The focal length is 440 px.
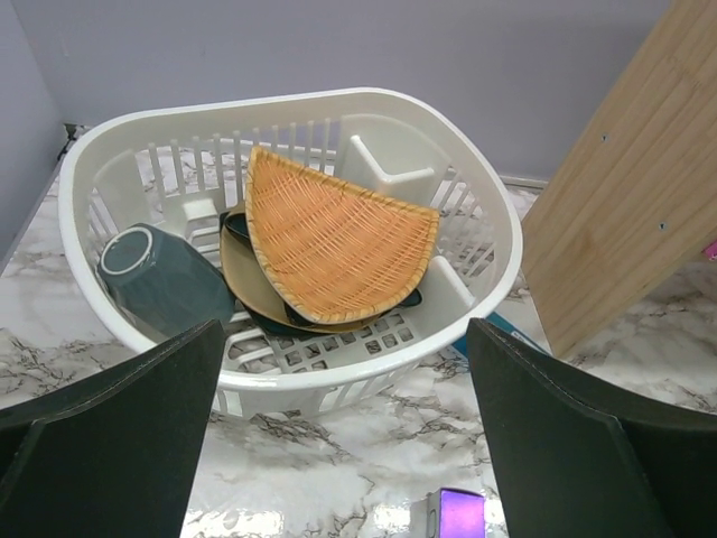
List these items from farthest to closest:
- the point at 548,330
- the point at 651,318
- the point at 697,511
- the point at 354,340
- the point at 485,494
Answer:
the point at 651,318 → the point at 548,330 → the point at 354,340 → the point at 485,494 → the point at 697,511

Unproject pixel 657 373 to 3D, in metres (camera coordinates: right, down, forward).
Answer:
(0.379, 0.128, 0.557)

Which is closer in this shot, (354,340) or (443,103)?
(354,340)

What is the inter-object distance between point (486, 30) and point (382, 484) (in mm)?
559

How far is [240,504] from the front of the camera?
38.5 cm

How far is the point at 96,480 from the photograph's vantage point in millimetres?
79

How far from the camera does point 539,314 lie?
576mm

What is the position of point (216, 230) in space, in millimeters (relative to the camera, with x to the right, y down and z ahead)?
(-167, -51, 505)

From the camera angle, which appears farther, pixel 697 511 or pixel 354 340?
pixel 354 340

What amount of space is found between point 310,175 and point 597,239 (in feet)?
1.079

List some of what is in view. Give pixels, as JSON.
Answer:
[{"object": "white basket", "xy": [482, 213]}]

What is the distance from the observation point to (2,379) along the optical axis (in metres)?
0.409

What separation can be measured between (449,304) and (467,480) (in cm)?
17.6

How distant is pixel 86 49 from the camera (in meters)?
0.567

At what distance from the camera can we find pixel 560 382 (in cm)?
8.9

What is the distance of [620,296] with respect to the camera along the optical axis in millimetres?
444

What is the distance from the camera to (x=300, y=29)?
55.9cm

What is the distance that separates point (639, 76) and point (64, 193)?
1.762ft
